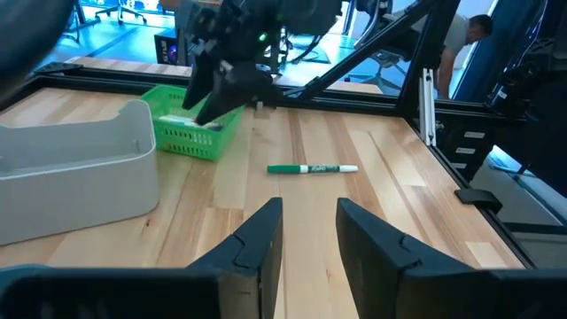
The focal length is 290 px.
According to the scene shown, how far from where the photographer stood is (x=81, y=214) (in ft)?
0.953

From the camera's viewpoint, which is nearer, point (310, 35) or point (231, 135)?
point (310, 35)

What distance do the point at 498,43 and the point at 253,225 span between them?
3266 millimetres

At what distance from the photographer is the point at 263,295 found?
0.213ft

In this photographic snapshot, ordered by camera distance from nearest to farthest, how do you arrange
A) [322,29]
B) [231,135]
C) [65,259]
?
[65,259] < [322,29] < [231,135]

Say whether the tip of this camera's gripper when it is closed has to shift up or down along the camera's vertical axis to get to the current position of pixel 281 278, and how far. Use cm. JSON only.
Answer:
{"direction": "down", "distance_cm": 9.5}

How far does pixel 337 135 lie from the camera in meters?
0.531

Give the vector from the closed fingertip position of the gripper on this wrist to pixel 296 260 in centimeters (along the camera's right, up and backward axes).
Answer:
(0.1, -8.3, -19.1)

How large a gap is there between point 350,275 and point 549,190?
2.562 m

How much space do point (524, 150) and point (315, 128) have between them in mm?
2349

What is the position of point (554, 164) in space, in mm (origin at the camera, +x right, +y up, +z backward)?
(1825, -13, -1930)

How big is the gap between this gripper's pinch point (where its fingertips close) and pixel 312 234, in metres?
0.232

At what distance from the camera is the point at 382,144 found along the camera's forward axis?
1.713ft

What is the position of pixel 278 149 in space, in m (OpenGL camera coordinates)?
(-0.011, 0.021, -0.469)

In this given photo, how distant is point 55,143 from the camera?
36.3 cm

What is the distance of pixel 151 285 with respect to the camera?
1.40 inches

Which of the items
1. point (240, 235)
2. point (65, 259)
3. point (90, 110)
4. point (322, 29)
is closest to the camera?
point (240, 235)

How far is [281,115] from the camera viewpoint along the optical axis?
0.570m

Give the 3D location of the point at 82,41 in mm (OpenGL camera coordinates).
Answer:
(-2467, 1475, -3450)

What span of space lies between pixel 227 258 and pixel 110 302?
28 millimetres

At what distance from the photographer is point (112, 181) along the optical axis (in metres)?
0.283

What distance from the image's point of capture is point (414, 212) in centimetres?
38.2

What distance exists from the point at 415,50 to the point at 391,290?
595 millimetres

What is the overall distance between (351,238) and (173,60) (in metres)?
2.601

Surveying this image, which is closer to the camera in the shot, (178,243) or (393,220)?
(178,243)

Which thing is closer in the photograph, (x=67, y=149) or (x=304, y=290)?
(x=304, y=290)

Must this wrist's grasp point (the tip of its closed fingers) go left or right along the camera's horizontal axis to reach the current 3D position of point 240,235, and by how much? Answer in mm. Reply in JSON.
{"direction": "left", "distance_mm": 22}
